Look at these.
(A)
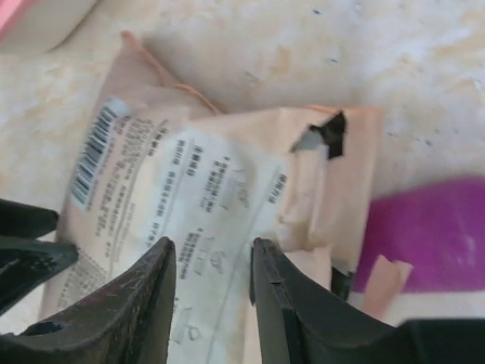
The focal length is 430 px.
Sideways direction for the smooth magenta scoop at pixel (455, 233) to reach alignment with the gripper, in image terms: left.
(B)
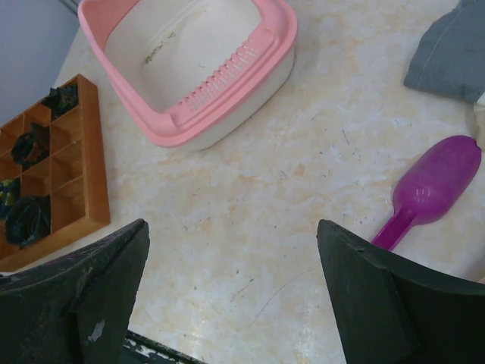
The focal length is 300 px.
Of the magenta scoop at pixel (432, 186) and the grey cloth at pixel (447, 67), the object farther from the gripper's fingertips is the grey cloth.
